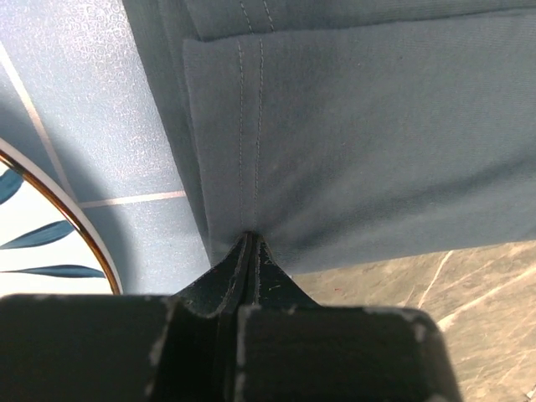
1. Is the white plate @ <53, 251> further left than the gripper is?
yep
